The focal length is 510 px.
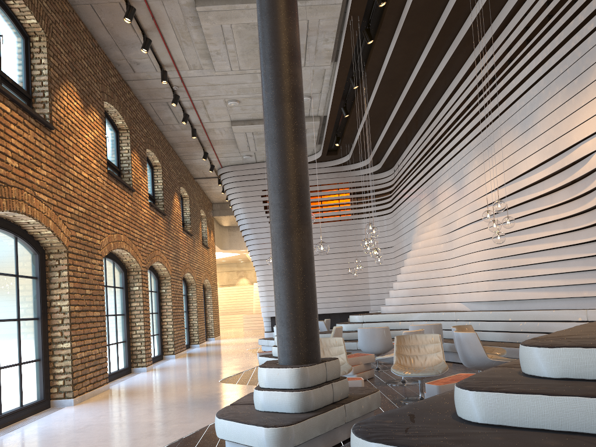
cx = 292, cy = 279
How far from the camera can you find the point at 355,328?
38.4ft

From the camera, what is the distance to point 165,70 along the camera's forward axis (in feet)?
34.1

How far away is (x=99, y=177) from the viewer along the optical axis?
29.2 ft

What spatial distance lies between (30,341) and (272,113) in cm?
471

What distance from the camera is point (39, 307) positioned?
23.4 feet

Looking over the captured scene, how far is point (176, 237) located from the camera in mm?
15166

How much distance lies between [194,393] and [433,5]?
23.1 ft

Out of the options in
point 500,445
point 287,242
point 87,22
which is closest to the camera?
point 500,445

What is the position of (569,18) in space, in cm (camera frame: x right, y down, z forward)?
(322, -302, 595)

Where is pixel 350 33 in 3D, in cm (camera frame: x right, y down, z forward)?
(104, -434, 906)

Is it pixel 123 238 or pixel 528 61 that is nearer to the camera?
pixel 528 61

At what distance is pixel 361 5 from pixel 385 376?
19.6 feet

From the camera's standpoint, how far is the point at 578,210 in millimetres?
6485

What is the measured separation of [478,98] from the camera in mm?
9116

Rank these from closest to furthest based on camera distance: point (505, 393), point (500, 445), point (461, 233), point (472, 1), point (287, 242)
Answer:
1. point (500, 445)
2. point (505, 393)
3. point (287, 242)
4. point (472, 1)
5. point (461, 233)

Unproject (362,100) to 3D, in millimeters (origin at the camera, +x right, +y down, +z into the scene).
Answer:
(1677, -4213, 12142)

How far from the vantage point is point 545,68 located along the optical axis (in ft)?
21.3

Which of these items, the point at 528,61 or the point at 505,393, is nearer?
the point at 505,393

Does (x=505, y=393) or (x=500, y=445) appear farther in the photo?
(x=505, y=393)

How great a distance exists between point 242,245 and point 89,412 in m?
23.9

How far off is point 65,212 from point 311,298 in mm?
4659

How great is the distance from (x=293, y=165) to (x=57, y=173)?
4320mm

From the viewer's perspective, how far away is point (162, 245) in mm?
13197
